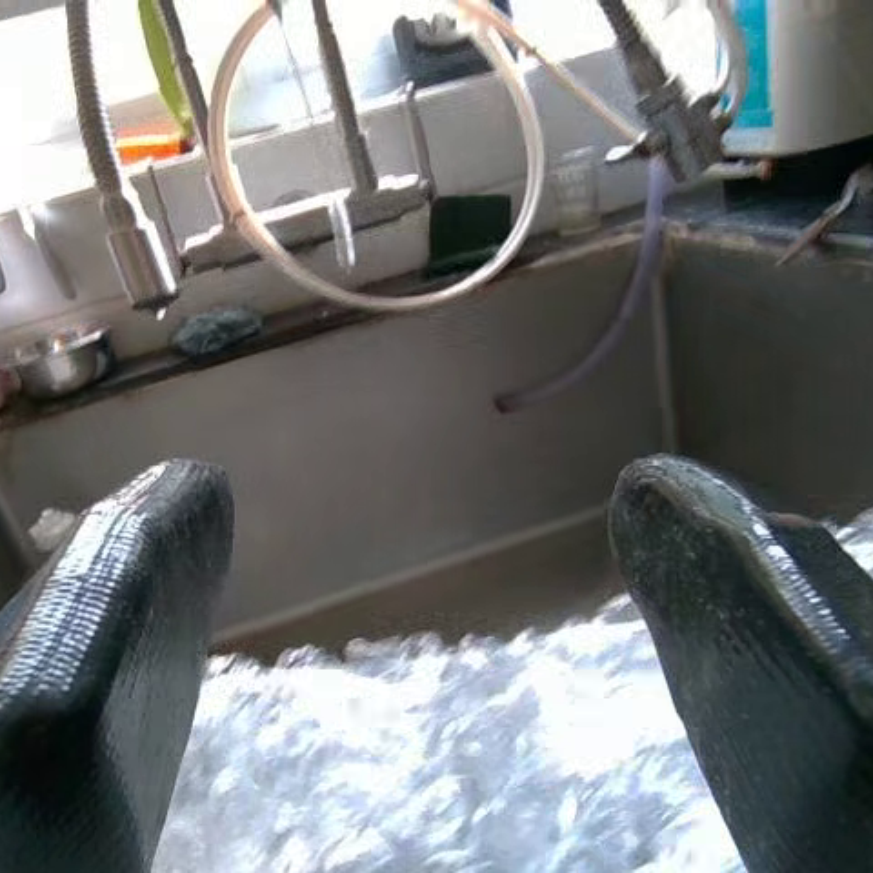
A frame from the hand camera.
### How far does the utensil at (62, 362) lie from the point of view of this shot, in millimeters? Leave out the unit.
510

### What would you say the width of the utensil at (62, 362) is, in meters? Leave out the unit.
0.066

